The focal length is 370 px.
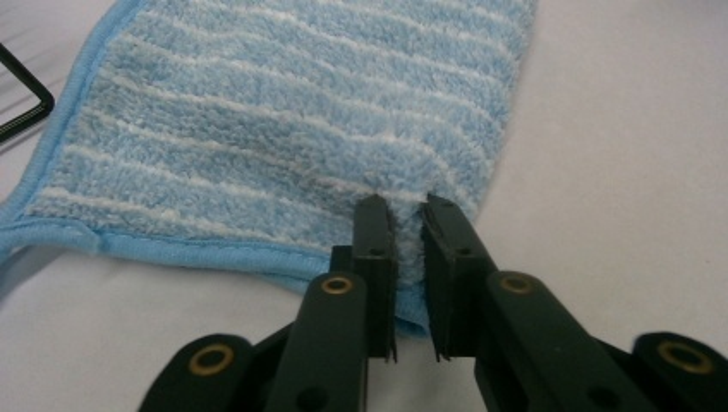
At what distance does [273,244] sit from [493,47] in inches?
4.15

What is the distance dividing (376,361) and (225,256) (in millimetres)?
50

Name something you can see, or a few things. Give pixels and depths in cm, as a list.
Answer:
- folded blue striped towel (284, 145): 10.1 cm

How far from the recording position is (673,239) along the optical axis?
123 mm

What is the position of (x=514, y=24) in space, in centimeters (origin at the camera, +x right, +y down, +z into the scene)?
(5.9, -7.1, 14.5)

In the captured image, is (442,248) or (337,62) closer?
(442,248)

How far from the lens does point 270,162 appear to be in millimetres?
101

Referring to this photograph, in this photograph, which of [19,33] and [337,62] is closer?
[337,62]

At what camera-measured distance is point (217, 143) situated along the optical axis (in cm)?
10.2

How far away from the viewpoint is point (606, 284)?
0.380 feet

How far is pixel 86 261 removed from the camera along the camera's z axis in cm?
11.5

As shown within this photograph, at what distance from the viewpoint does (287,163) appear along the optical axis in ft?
0.330

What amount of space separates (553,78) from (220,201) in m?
0.140

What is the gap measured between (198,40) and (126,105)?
1.24 inches

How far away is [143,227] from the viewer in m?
0.095

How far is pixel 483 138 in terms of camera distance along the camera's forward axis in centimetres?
11.5

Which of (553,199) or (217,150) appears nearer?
(217,150)

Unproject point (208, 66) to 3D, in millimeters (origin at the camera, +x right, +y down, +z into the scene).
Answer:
(-46, -42, 110)
